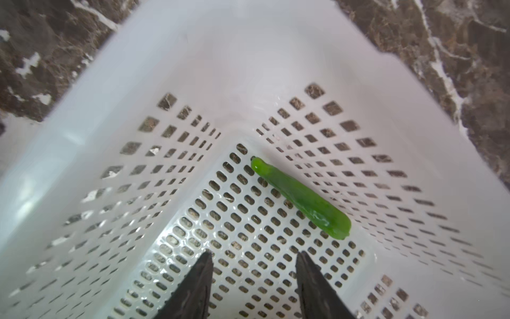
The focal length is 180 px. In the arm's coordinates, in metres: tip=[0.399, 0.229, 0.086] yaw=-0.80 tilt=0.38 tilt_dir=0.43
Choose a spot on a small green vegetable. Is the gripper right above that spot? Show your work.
Small green vegetable: pixel (301, 199)
Where the gripper would land: (241, 210)
Error right in the picture ≈ 0.050 m
Error up in the picture ≈ 0.013 m
Picture right, in the arm's axes = (cos(yaw), sin(yaw)) = (cos(-0.80), sin(-0.80)) = (0.697, -0.717)
Picture up, in the arm's axes = (-sin(yaw), cos(yaw)) = (0.717, 0.697)
Move = error right * picture right + error up * picture up = 0.050 * (0.697, -0.717) + 0.013 * (0.717, 0.697) = (0.044, -0.027) m
New position = tip + move = (0.399, 0.229) + (0.044, -0.027) = (0.443, 0.202) m
Length of the move = sqrt(0.044^2 + (-0.027)^2) = 0.052 m
Lined up (within 0.02 m)? 0.052 >= 0.02, so no
